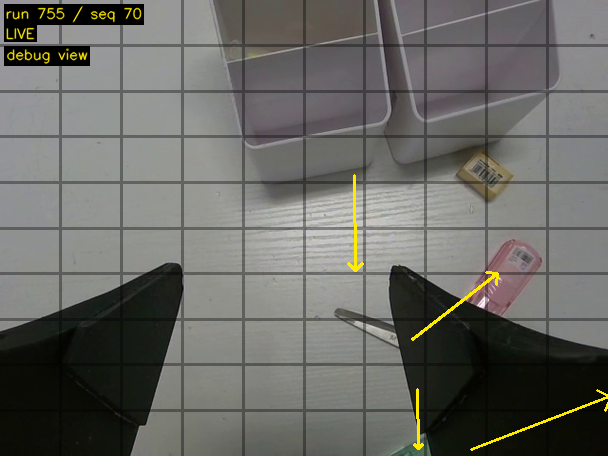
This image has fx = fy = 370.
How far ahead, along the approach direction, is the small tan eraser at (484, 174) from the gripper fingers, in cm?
13 centimetres
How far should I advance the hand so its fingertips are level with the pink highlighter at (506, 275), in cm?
6 centimetres
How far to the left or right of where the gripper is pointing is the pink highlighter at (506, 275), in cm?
right by 15 centimetres
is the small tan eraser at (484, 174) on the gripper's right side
yes
